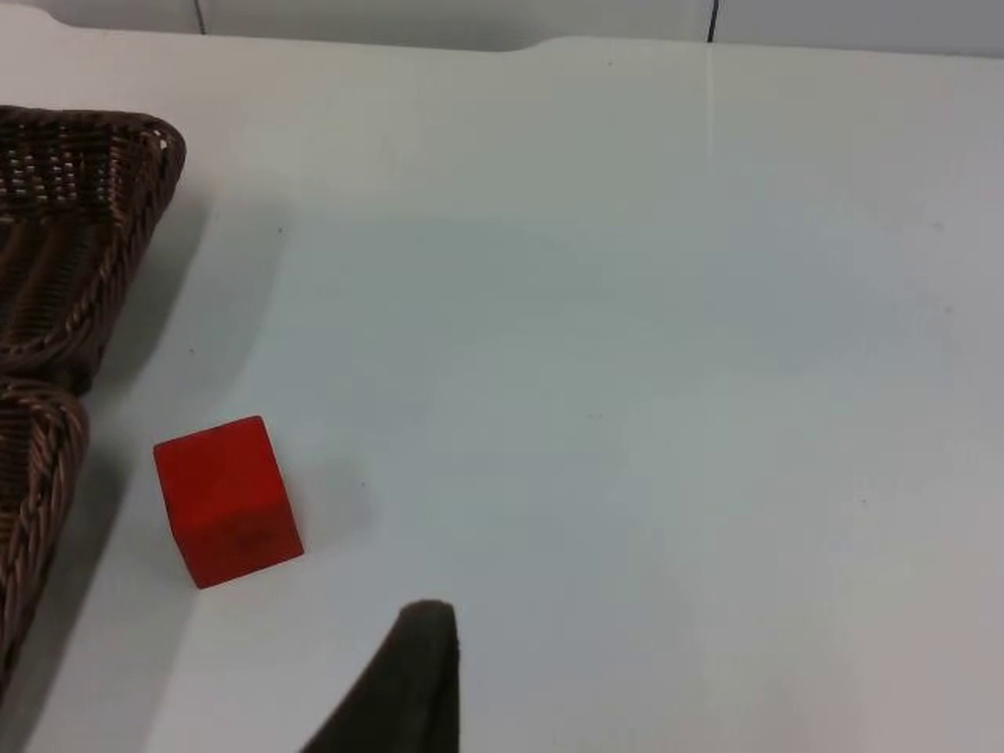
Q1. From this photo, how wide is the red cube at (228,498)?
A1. 4.8 centimetres

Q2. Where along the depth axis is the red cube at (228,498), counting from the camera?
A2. 39.8 centimetres

